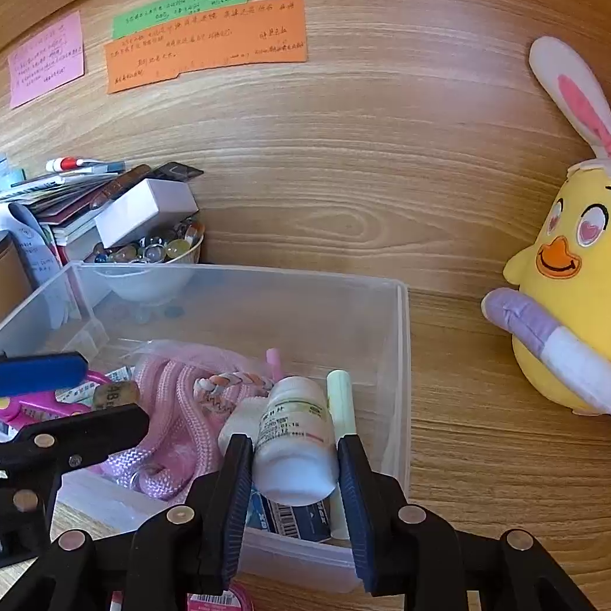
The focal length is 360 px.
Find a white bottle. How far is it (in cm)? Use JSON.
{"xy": [297, 454], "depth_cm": 10.9}
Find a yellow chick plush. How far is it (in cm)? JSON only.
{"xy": [592, 295], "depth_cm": 14.9}
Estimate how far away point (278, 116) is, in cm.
26.1
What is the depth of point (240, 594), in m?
0.138
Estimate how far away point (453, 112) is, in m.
0.218
